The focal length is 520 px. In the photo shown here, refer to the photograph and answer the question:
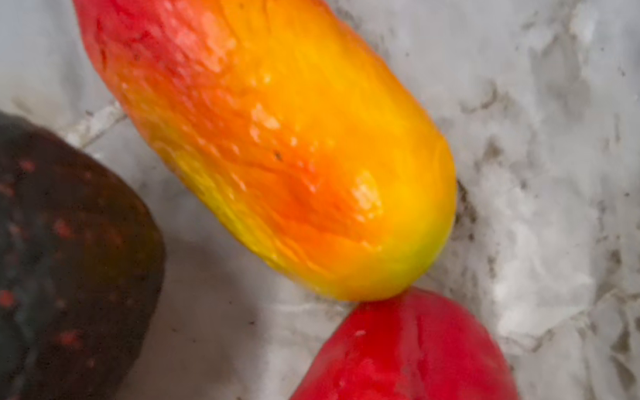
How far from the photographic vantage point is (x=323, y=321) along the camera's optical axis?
109mm

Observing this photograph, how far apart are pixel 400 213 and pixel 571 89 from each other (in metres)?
0.082

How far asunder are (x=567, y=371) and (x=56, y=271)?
0.102 m

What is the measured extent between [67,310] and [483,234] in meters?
0.086

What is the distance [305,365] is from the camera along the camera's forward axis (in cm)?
10.6

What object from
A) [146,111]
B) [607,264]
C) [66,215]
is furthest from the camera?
[607,264]

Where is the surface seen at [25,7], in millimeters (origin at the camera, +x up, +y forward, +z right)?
(36, 127, -61)

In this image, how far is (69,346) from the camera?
0.222 ft

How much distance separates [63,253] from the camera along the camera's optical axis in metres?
0.070

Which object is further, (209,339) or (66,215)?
(209,339)

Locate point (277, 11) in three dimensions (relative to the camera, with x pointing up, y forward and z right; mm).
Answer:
(27, 90, -6)

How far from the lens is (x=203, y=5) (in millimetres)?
89

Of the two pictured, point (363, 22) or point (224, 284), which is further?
point (363, 22)

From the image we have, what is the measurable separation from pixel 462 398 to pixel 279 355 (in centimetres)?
4.4

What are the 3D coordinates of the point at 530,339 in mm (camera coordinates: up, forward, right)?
(-30, 112, 48)

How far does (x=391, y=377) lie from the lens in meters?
0.075

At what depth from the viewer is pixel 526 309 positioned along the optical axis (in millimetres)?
114

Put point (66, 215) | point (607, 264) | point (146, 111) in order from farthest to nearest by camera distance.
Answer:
point (607, 264), point (146, 111), point (66, 215)

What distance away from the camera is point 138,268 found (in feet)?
0.268

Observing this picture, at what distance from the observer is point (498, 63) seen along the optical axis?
13.4 centimetres

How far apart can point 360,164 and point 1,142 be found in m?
0.047

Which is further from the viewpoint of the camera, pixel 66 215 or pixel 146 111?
pixel 146 111

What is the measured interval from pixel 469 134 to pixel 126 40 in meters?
0.075
